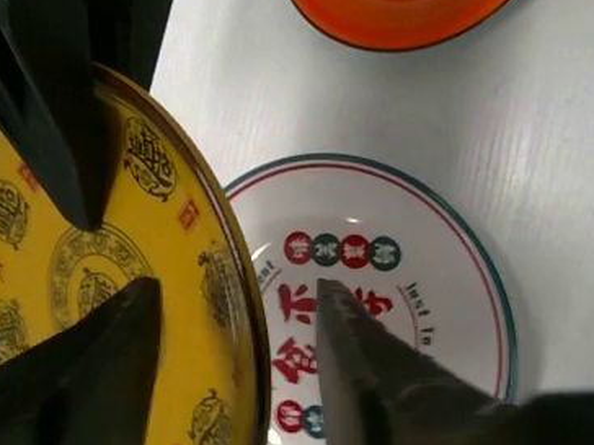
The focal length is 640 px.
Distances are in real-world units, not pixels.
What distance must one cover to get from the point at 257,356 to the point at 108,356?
0.172 feet

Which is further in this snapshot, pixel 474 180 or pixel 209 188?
pixel 474 180

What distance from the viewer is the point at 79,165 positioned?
0.17 meters

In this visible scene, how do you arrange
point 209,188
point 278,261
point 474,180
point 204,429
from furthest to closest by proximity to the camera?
point 278,261 > point 474,180 > point 204,429 > point 209,188

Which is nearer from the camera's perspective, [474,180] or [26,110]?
[26,110]

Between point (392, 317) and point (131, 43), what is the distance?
8.61 inches

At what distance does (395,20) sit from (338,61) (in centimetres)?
4.3

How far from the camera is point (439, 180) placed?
340 millimetres

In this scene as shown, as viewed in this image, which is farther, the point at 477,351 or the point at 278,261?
the point at 278,261

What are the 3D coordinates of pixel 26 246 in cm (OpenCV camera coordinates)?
(-8.7, 0.8, 20.2)

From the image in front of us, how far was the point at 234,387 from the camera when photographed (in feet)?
0.52

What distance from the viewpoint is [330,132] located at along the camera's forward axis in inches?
14.39

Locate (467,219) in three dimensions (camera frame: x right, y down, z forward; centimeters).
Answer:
(8.7, -0.2, 33.3)

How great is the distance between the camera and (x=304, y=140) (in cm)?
37.2

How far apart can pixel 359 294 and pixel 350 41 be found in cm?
13.4

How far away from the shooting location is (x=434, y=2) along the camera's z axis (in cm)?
32.9

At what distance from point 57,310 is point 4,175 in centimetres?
4.6

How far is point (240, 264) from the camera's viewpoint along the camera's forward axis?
14.1cm

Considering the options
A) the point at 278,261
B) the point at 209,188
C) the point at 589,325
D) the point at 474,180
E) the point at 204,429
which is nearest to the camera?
the point at 209,188

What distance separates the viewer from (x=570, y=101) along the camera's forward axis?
0.32m

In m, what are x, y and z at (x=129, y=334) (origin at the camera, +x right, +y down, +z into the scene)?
(-0.030, 0.020, 0.112)

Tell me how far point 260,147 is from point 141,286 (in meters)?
0.26

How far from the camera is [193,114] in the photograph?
0.40 metres
